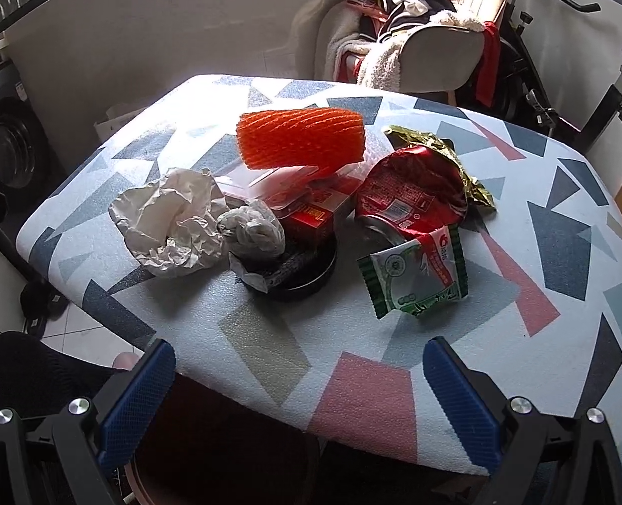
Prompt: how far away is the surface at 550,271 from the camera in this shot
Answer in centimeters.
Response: 26.1 centimeters

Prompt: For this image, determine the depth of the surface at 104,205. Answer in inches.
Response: 14.2 inches

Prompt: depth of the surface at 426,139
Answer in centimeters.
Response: 35.3 centimeters

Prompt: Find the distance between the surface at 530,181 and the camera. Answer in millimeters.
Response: 361 millimeters

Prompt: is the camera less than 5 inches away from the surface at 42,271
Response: no

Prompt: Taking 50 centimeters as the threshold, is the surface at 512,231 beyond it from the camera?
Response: no

